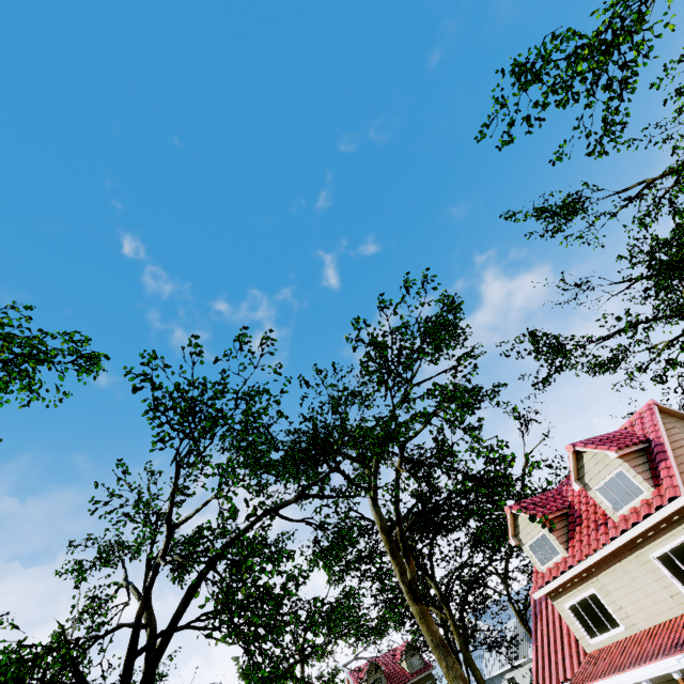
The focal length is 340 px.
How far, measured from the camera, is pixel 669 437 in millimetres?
13578

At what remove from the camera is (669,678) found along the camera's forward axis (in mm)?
11641

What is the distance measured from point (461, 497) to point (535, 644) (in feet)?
25.8

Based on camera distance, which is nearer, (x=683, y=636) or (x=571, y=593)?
(x=683, y=636)

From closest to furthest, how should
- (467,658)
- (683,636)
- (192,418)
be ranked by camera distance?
(192,418), (683,636), (467,658)

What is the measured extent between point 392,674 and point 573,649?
3308cm

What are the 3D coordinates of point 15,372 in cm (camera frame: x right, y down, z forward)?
(-1304, 122, 1366)

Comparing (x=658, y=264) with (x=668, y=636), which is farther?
(x=658, y=264)

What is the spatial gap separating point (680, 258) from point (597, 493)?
19.7 meters

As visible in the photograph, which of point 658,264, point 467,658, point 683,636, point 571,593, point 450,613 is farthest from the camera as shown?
point 450,613

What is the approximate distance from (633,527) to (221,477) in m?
14.7

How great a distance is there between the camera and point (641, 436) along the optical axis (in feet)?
45.8

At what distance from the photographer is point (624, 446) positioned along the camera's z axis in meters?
12.8

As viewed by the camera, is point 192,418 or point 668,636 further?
point 668,636

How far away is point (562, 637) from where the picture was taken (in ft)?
54.8

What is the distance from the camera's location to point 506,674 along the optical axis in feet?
137

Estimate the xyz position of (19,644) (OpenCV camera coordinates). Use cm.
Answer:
(-718, 676, 762)

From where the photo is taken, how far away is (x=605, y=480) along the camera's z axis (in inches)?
518

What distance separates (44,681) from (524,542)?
58.9 ft

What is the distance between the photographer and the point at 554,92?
38.5 feet

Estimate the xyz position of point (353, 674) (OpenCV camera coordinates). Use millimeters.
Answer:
(1299, 38542, 39594)

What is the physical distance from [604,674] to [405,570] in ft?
40.5

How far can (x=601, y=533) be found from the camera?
13.2m
